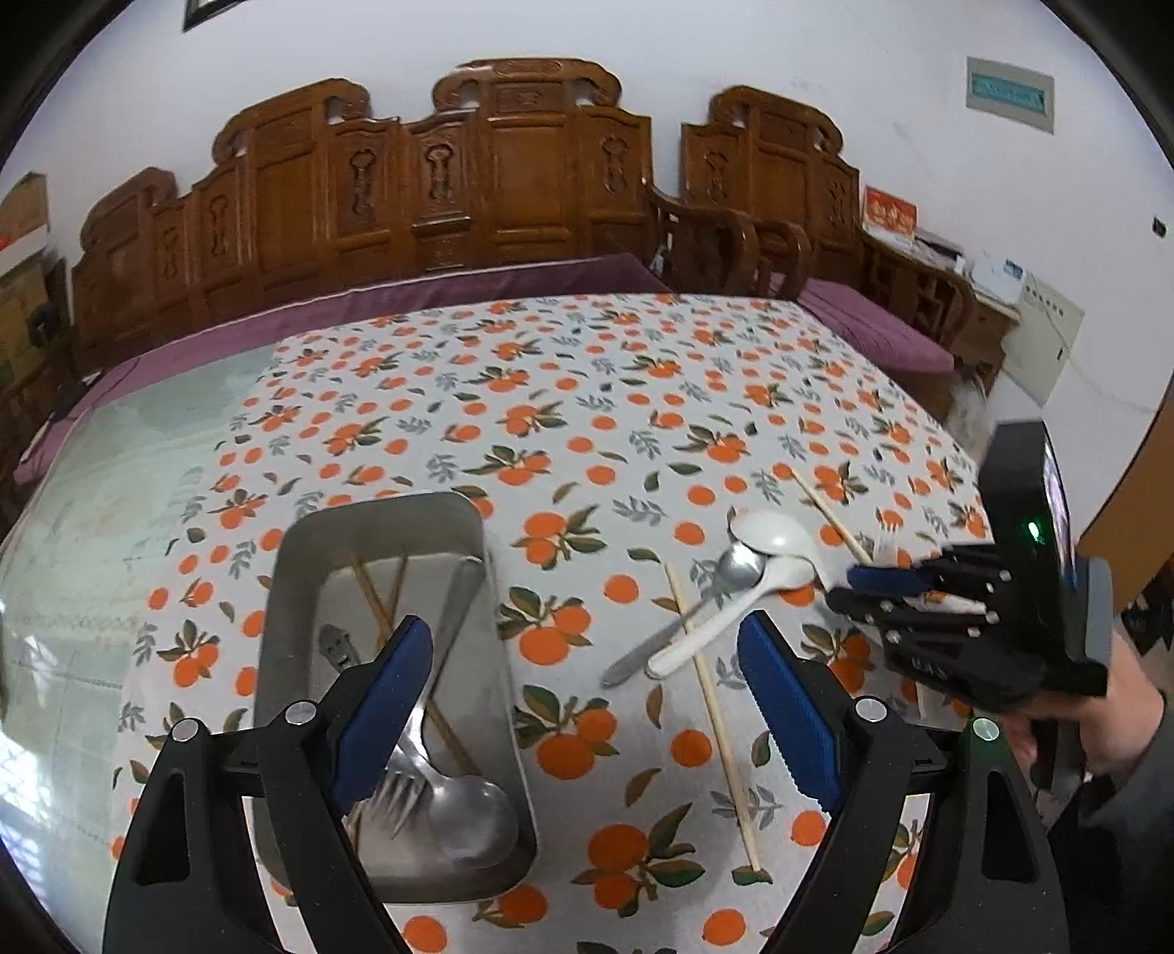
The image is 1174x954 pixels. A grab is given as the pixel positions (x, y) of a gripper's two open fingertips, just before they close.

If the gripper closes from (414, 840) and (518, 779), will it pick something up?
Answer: Yes

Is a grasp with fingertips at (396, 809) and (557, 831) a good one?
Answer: No

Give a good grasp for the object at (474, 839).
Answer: [[449, 880], [493, 760]]

